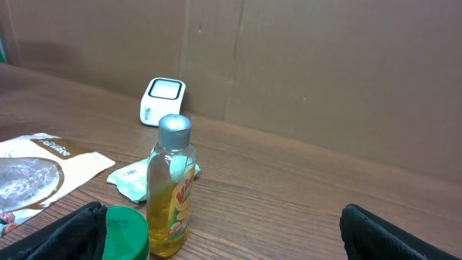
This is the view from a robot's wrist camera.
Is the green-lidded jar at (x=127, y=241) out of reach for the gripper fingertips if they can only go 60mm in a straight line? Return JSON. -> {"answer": true}
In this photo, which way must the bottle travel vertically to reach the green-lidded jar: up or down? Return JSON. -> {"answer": "down"}
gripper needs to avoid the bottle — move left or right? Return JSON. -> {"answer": "right"}
